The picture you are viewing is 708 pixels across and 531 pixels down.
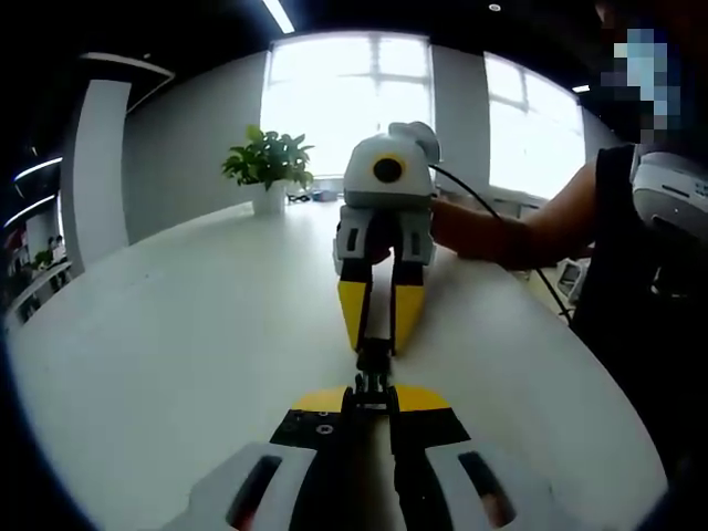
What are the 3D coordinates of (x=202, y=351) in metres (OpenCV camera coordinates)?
(-0.135, 0.061, 0.155)

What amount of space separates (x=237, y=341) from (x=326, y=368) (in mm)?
84

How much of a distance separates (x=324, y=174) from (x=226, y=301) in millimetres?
2187

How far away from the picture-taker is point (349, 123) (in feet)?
6.33

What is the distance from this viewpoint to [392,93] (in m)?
1.79

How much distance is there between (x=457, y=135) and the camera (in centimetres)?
189.3

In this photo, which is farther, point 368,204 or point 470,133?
point 470,133

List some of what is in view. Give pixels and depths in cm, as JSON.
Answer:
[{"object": "black buckle", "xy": [375, 371], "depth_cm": 13.9}, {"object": "potted plant", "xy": [267, 165], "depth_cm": 70.9}]

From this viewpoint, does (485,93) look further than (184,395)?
Yes

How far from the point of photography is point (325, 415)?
0.08m

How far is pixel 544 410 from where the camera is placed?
0.327 feet

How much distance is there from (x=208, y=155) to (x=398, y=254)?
105.55 inches

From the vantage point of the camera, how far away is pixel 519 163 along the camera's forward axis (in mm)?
1981

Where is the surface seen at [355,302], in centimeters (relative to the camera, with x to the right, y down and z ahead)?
(-0.6, 1.7, 16.6)

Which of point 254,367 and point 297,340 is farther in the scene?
point 297,340

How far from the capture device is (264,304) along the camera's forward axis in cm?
22.6

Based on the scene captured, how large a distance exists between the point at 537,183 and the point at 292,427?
3.09m

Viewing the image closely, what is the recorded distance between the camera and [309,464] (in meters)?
0.05
